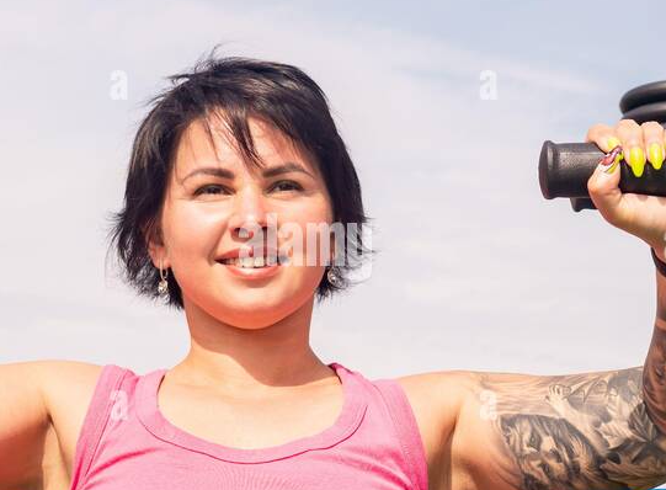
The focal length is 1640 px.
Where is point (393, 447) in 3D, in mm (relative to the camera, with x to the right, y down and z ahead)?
(57, 191, 1546)

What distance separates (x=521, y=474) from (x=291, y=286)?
31cm

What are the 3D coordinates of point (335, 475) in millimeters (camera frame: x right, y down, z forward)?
(2, 211, 1494)

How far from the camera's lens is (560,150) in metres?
1.25

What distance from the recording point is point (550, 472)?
1.64 meters

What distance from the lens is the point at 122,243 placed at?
179cm

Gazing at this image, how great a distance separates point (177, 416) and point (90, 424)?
0.08m

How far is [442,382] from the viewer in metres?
1.69

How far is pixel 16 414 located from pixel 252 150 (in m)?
0.35

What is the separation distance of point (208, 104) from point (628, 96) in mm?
718

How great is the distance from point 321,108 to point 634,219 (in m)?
0.41

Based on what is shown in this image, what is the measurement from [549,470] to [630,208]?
37 centimetres

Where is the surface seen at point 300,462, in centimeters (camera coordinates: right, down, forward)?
(-3, 20, 151)

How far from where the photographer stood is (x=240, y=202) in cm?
160

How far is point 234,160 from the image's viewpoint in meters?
1.62

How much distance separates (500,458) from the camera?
5.41ft

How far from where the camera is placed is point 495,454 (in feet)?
5.41

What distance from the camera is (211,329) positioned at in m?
1.66
